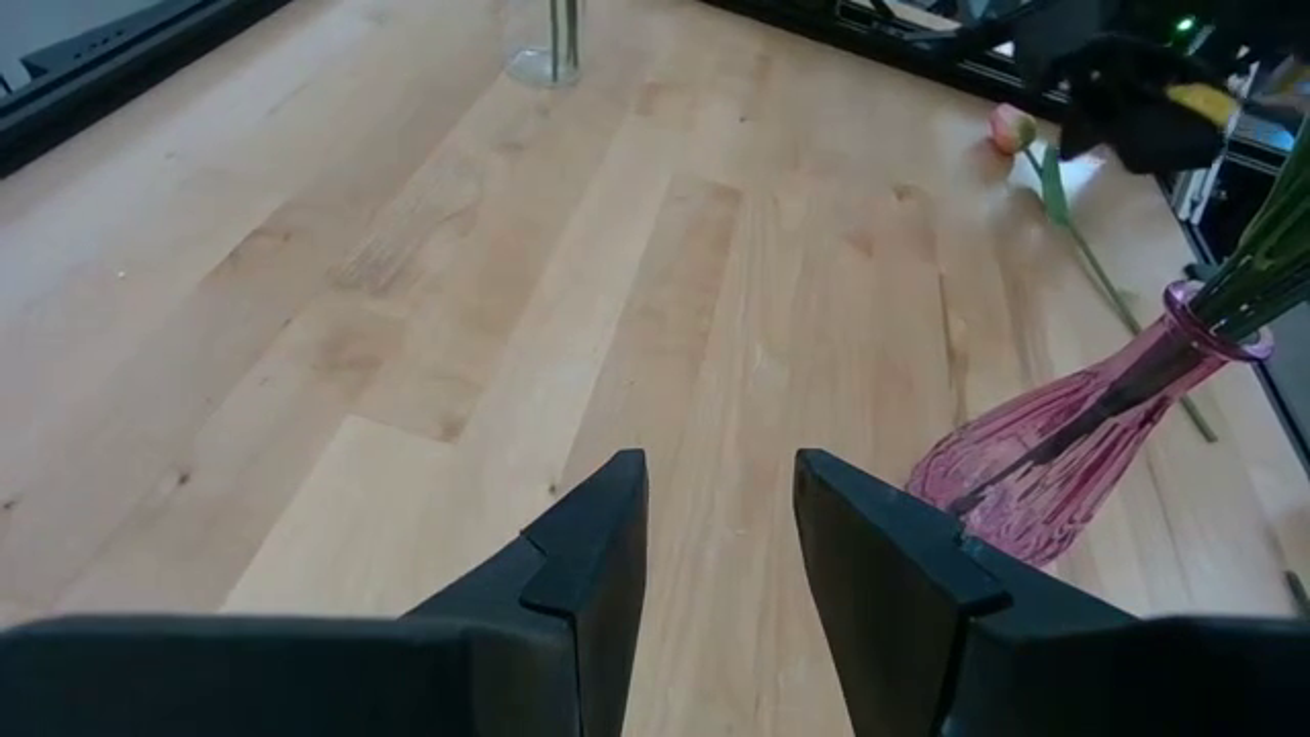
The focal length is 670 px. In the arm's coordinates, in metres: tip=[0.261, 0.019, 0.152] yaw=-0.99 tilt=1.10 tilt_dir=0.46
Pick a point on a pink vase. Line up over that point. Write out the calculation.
Pink vase: pixel (1020, 471)
Spot straight below the gripper: below the picture
Error right in the picture ≈ 0.166 m
Error up in the picture ≈ 0.097 m
Picture right, in the arm's axes = (cos(yaw), sin(yaw)) = (cos(-0.99), sin(-0.99)) = (0.549, -0.836)
Picture up, in the arm's axes = (-sin(yaw), cos(yaw)) = (0.836, 0.549)
Move = error right × picture right + error up × picture up = 0.166 × (0.549, -0.836) + 0.097 × (0.836, 0.549) = (0.172, -0.086) m
New position = tip + move = (0.261, 0.019) + (0.172, -0.086) = (0.433, -0.067) m
Distance to move = √(0.172² + (-0.086)²) = 0.192 m
Lined up before moving (within 0.02 m)? 0.192 ≥ 0.02, so no
